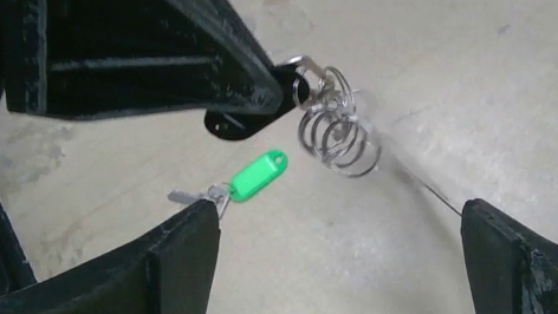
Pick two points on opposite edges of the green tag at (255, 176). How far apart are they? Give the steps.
Real span ≈ 4.7 cm
Edges: (231, 195), (284, 154)
Span in the image = √((284 - 231)² + (195 - 154)²) = 67 px
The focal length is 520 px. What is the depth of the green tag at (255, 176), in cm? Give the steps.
Depth = focal length · real span / span in the image = 520 · 4.7 / 67 = 36.5 cm
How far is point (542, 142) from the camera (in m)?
0.313
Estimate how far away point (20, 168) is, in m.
0.453
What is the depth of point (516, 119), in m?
0.326
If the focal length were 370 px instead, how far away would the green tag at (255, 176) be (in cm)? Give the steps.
Depth = focal length · real span / span in the image = 370 · 4.7 / 67 = 26.0 cm
